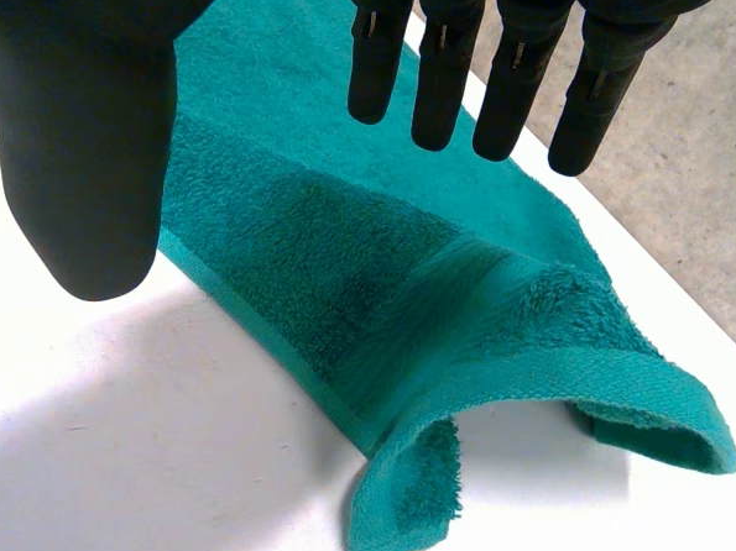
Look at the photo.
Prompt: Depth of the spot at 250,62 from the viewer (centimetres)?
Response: The spot at 250,62 appears at a camera distance of 28.3 cm.

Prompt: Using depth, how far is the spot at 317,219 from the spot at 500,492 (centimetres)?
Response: A straight line from the spot at 317,219 to the spot at 500,492 would be 13.2 cm long.

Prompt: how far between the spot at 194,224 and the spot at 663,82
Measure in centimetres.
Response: The distance from the spot at 194,224 to the spot at 663,82 is 56.5 cm.

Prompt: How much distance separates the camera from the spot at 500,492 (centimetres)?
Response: The spot at 500,492 is at a depth of 19.6 cm.

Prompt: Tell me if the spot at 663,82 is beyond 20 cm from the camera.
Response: Yes.

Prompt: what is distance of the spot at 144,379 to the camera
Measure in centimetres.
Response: The camera is separated from the spot at 144,379 by 13.7 cm.

